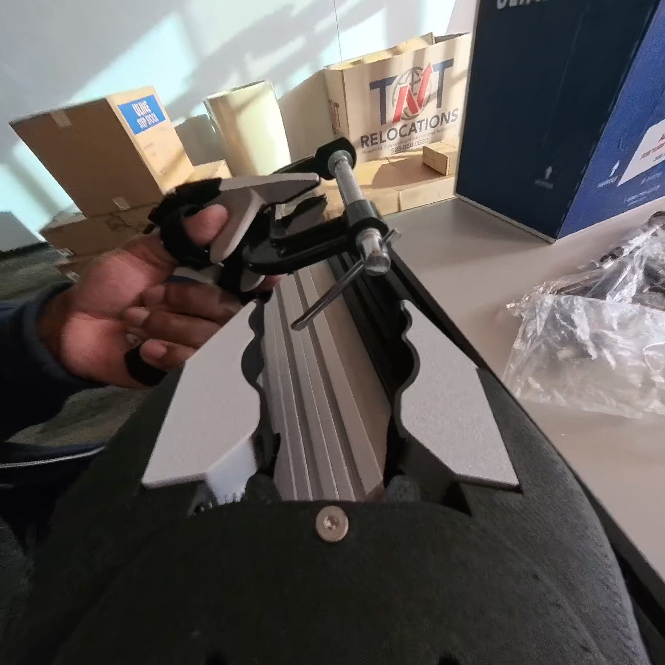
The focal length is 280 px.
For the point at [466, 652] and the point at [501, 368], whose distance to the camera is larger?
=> point at [501, 368]
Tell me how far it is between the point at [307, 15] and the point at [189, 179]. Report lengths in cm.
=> 170.9
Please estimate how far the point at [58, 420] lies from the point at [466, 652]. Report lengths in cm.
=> 180.5
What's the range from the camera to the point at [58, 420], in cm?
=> 127.1
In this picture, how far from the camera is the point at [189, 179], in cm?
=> 202.4
